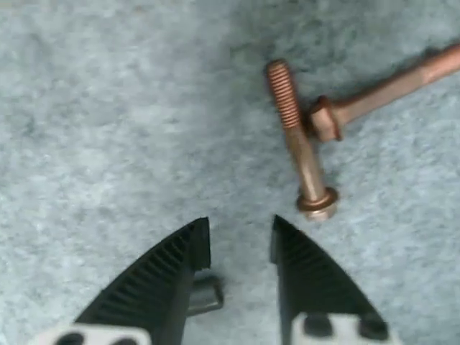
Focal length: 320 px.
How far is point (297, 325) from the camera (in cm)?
7.5
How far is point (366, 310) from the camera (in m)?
0.080
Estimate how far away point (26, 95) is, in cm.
14.1
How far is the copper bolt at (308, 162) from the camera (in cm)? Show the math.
Actual span ≈ 7.2 cm
Opposite edges: (285, 62), (322, 220)
Span in the image = √((322 - 285)² + (220 - 62)²) = 162 px
Depth = focal length · actual span / span in the image = 320 · 7.2 / 162 = 14.2 cm
